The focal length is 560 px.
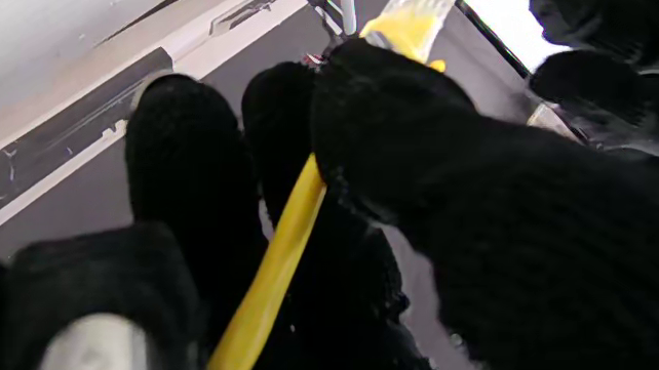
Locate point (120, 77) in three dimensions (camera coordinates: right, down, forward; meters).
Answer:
(-0.241, -0.124, 0.619)

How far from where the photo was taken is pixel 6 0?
1.030 ft

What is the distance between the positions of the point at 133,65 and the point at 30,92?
137 mm

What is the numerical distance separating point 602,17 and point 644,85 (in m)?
0.022

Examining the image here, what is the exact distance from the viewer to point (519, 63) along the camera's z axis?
1.131m

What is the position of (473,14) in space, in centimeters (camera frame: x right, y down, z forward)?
(27.8, -33.4, 110.0)

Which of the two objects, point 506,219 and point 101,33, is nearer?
point 506,219

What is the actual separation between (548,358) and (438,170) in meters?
0.020

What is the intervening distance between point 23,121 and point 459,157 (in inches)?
22.96

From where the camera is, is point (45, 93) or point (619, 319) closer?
point (619, 319)

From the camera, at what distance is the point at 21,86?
48.2cm

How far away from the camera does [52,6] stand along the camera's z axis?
37.7cm

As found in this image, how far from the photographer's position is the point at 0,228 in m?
0.511

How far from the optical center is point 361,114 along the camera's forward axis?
0.229ft

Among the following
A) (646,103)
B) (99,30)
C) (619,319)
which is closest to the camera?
(619,319)

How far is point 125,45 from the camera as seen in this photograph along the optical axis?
0.630 m

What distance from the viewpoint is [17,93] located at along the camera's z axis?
494 mm
